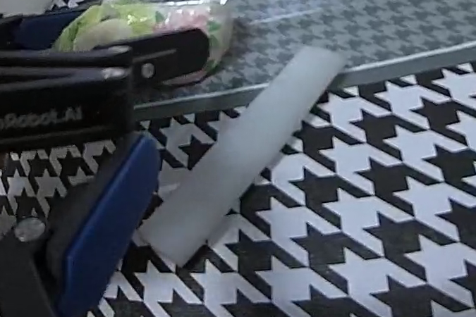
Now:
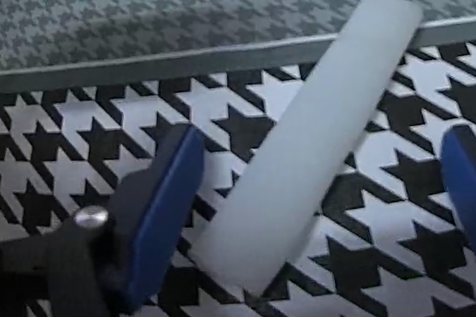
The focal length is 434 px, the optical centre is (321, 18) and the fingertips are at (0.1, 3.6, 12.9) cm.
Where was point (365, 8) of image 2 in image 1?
[294, 61]
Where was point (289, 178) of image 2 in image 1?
[215, 188]
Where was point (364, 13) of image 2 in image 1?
[293, 66]
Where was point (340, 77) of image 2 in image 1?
[264, 115]
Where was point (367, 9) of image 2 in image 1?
[295, 62]
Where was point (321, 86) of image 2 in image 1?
[248, 122]
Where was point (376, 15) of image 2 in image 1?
[302, 67]
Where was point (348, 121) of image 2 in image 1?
[265, 146]
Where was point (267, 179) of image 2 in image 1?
[197, 190]
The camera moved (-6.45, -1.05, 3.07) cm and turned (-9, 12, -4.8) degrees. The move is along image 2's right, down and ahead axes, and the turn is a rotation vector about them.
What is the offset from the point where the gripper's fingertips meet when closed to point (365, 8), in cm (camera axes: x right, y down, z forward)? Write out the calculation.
Match in image 1: (294, 61)
Lens distortion: small
Corrected for the turn = (294, 61) rotated by (9, -12, 4.8) degrees = (200, -14)
Disparity in x = 200 - 365 = -165 px
Pixels from centre = 200 - 321 = -121 px
Depth = (focal length * move right - pixels from centre * move ahead) / disparity = (434 * (-6.45) - (-121) * 3.07) / (-165) = (-2799.3 - (-371.47)) / (-165) = -2427.83 / (-165) = 14.7 cm
Right of the camera = (x - centre x) * depth / focal length = (365 - 321) * 14.7 / 434 = 1.5 cm
Down from the camera = (y - centre y) * depth / focal length = (8 - 18) * 14.7 / 434 = -0.3 cm
From the fingertips = (right, down, depth) - fingertips = (1.5, -0.3, 14.7) - (0.1, 3.6, 12.9) = (1.4, -3.9, 1.8) cm
Between the fingers? no
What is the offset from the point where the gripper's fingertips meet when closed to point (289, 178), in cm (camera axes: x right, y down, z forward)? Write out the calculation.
Match in image 1: (215, 188)
Lens distortion: noticeable, but triangulation still works here
Corrected for the turn = (215, 188) rotated by (9, -12, 4.8) degrees = (108, 110)
Disparity in x = 108 - 289 = -181 px
Pixels from centre = 108 - 321 = -213 px
Depth = (focal length * move right - pixels from centre * move ahead) / disparity = (434 * (-6.45) - (-213) * 3.07) / (-181) = (-2799.3 - (-653.91)) / (-181) = -2145.39 / (-181) = 11.9 cm
Right of the camera ≈ -0.9 cm
Down from the camera ≈ 4.6 cm
From the fingertips = (right, down, depth) - fingertips = (-0.9, 4.6, 11.9) - (0.1, 3.6, 12.9) = (-1.0, 1.0, -1.0) cm
Between the fingers? yes
